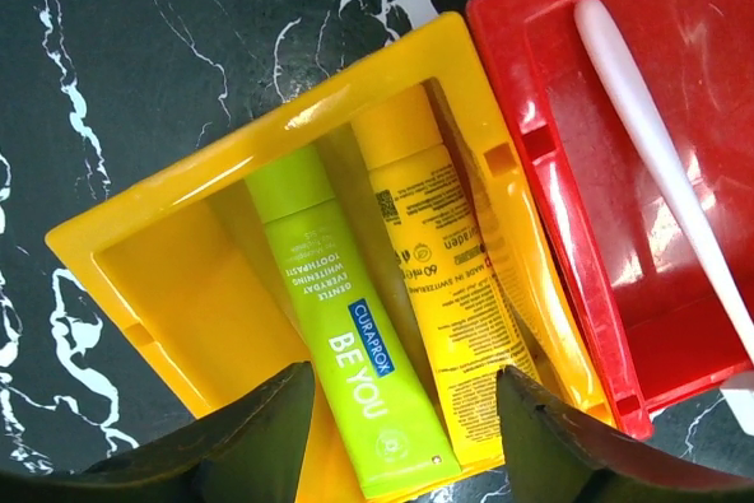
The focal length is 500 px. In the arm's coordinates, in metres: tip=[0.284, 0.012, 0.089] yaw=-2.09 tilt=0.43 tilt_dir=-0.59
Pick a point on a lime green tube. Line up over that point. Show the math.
Lime green tube: at (398, 445)
Going straight down, the gripper lands at: (400, 292)
Gap right in the picture ≈ 0.000 m
Gap up in the picture ≈ -0.060 m
Picture right, in the arm's axes = (cos(yaw), sin(yaw)) = (cos(-2.09), sin(-2.09)) = (-0.496, -0.868)
Picture up, in the arm's axes = (-sin(yaw), cos(yaw)) = (0.868, -0.496)
Move = gap right * picture right + gap up * picture up = 0.000 * (-0.496, -0.868) + (-0.060) * (0.868, -0.496) = (-0.052, 0.030) m
Goal = tip + move = (0.284, 0.012) + (-0.052, 0.030) = (0.232, 0.042) m
Distance to move = sqrt((-0.052)^2 + 0.030^2) = 0.060 m
Lined up before moving (within 0.02 m)? 0.060 >= 0.02, so no
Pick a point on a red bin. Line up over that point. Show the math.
Red bin: at (726, 63)
Going straight down, the gripper lands at: (400, 292)
Gap right in the picture ≈ 0.121 m
Gap up in the picture ≈ 0.086 m
Picture right, in the arm's axes = (cos(yaw), sin(yaw)) = (cos(-2.09), sin(-2.09)) = (-0.496, -0.868)
Picture up, in the arm's axes = (-sin(yaw), cos(yaw)) = (0.868, -0.496)
Move = gap right * picture right + gap up * picture up = 0.121 * (-0.496, -0.868) + 0.086 * (0.868, -0.496) = (0.015, -0.148) m
Goal = tip + move = (0.284, 0.012) + (0.015, -0.148) = (0.299, -0.136) m
Distance to move = sqrt(0.015^2 + (-0.148)^2) = 0.149 m
Lined up before moving (within 0.02 m)? 0.149 >= 0.02, so no
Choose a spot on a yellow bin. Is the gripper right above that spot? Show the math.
Yellow bin: at (171, 256)
Going straight down, the gripper lands at: (400, 292)
Gap right in the picture ≈ -0.072 m
Gap up in the picture ≈ 0.028 m
Picture right, in the arm's axes = (cos(yaw), sin(yaw)) = (cos(-2.09), sin(-2.09)) = (-0.496, -0.868)
Picture up, in the arm's axes = (-sin(yaw), cos(yaw)) = (0.868, -0.496)
Move = gap right * picture right + gap up * picture up = -0.072 * (-0.496, -0.868) + 0.028 * (0.868, -0.496) = (0.060, 0.049) m
Goal = tip + move = (0.284, 0.012) + (0.060, 0.049) = (0.344, 0.061) m
Distance to move = sqrt(0.060^2 + 0.049^2) = 0.077 m
Lined up (within 0.02 m)? 0.077 >= 0.02, so no
